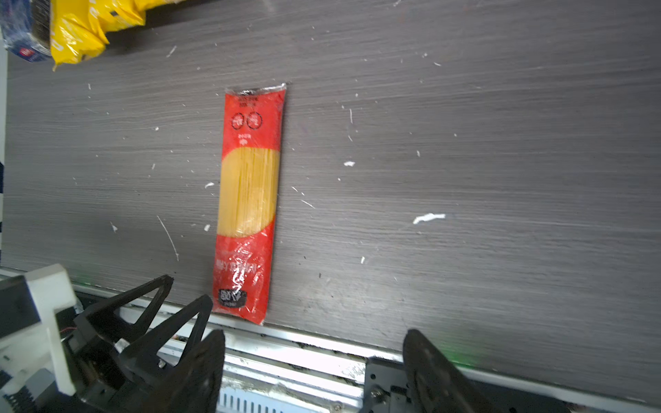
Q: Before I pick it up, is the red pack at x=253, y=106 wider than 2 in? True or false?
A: True
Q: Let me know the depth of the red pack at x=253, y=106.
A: 12.0 in
